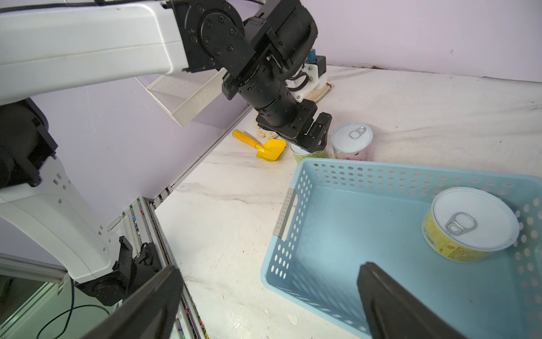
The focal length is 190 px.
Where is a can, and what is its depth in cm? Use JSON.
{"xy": [469, 225], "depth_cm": 22.9}
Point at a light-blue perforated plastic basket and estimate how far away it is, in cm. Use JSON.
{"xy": [362, 206], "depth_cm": 34.7}
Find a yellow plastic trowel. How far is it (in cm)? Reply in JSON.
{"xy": [270, 151], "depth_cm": 52.1}
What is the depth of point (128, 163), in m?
0.583
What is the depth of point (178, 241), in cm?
47.8
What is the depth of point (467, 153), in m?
0.329
